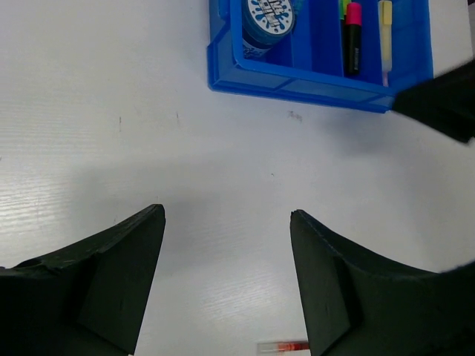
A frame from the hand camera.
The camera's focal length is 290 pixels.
Straight-line distance, gripper fingertips to the blue tray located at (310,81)? A rough figure will do.
=> I'd put it at 244 millimetres.
